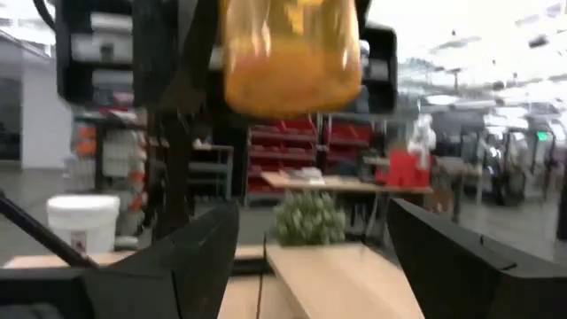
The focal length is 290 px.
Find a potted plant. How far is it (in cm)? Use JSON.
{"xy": [310, 218], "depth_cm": 61.5}
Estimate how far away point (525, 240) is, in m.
3.659
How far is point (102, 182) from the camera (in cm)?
247.3
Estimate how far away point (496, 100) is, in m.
4.629
